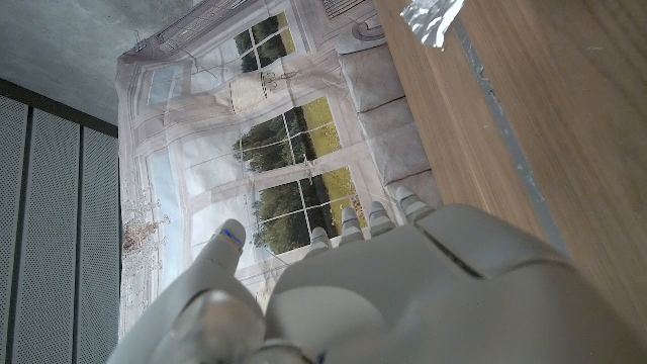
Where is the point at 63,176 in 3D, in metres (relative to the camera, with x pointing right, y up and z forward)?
(-1.222, 0.051, 1.077)

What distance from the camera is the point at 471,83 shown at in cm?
27.8

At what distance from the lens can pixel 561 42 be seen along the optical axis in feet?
0.531

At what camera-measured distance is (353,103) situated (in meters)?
0.574

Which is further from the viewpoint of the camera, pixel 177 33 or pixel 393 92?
pixel 177 33

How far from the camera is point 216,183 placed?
55.1 cm

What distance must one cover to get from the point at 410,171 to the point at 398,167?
0.027 m

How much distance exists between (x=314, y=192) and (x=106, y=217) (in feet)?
4.157

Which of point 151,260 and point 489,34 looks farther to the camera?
point 151,260

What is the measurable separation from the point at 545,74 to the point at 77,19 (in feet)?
4.466

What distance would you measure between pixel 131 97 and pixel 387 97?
80.0 centimetres

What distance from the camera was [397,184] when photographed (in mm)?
497

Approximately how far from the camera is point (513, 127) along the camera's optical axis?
0.229 meters

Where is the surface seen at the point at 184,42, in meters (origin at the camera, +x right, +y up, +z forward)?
(-0.488, 0.486, 0.820)

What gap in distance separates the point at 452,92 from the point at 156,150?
734 mm

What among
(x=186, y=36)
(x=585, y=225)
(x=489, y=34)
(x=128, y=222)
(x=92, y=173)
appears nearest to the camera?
(x=585, y=225)

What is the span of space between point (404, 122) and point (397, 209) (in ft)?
0.638

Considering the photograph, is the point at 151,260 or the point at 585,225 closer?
the point at 585,225

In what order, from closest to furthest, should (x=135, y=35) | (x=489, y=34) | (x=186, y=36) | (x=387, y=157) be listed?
1. (x=489, y=34)
2. (x=387, y=157)
3. (x=186, y=36)
4. (x=135, y=35)

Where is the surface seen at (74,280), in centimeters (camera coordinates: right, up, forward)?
(-109.2, -38.0, 100.6)

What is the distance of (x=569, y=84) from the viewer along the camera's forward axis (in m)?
0.164

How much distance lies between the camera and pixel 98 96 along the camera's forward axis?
115.8cm

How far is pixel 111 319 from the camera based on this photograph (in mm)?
1058
